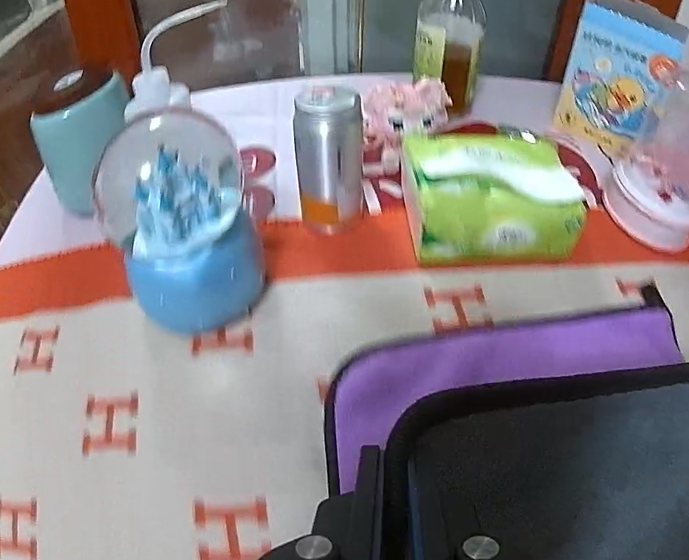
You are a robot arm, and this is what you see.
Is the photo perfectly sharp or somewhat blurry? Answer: Somewhat blurry
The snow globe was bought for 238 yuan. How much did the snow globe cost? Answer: The snow globe cost 238 yuan.
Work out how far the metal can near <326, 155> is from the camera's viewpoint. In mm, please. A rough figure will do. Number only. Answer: 338
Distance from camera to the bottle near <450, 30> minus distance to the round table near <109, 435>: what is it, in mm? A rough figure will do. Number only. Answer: 150
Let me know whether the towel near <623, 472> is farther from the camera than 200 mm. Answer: No.
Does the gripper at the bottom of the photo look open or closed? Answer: The gripper looks closed or nearly closed, with its dark fingers close together.
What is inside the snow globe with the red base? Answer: The snow globe's base is actually blue, and there is a blue and white castle inside it.
